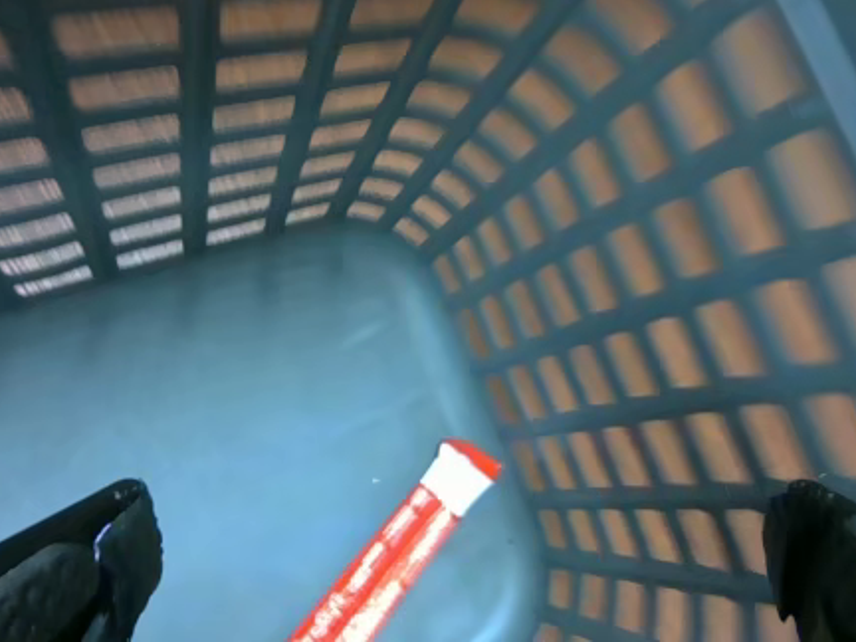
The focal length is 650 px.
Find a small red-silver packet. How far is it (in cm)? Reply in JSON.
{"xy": [371, 589], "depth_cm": 29.0}
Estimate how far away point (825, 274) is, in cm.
18.0
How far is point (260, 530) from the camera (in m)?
0.28
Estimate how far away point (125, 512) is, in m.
0.09
